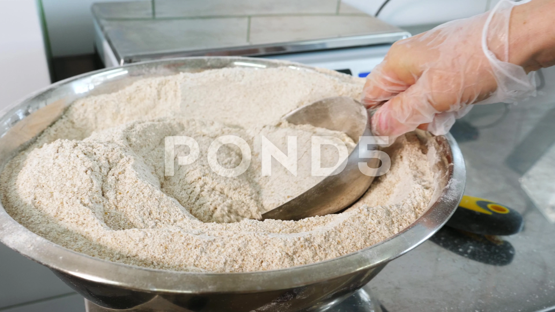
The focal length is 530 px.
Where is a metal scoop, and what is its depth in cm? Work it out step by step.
Position in the image: (341, 181)
Edges: (315, 215), (348, 98)
Span in the image = √((348 - 315)² + (215 - 98)²) = 122 px
True span ≈ 11.5 cm
Depth = focal length × true span / span in the image = 530 × 11.5 / 122 = 50.0 cm
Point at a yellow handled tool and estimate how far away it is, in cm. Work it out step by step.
Position in the image: (485, 217)
Edges: (454, 213), (523, 222)
Span in the image = √((523 - 454)² + (222 - 213)²) = 70 px
True span ≈ 7.5 cm
Depth = focal length × true span / span in the image = 530 × 7.5 / 70 = 56.8 cm
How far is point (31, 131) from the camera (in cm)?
51.3
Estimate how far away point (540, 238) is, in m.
0.594
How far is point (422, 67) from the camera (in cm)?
48.1
